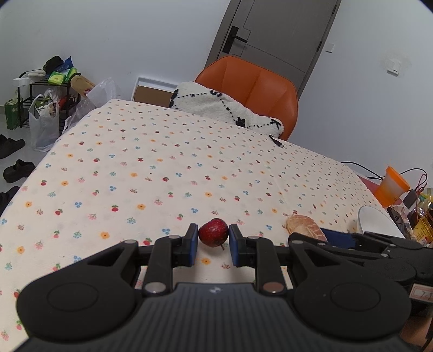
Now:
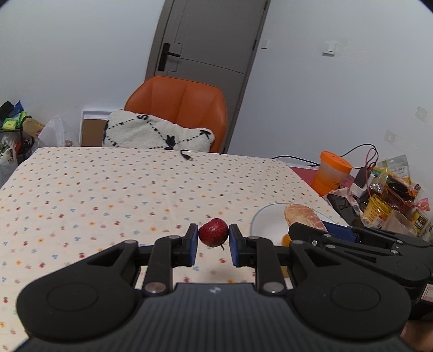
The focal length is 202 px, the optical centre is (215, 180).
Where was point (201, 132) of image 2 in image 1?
[271, 121]
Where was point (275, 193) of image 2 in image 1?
[352, 196]
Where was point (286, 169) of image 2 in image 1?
[354, 176]
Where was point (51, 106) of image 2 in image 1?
[104, 67]
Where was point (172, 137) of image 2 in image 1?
[243, 120]
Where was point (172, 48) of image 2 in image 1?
[240, 32]
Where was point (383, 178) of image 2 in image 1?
[426, 204]
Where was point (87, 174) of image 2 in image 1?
[184, 137]
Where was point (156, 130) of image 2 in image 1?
[227, 109]
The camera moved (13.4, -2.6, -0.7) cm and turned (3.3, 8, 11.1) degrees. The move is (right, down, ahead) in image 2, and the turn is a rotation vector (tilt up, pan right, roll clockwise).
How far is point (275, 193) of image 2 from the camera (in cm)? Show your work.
Match in image 1: (352, 196)
Lens distortion: too large to triangulate
Depth ~ 44.1 cm
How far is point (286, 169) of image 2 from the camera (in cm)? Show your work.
Match in image 1: (354, 176)
Lens distortion: too large to triangulate
Depth ~ 58.3 cm
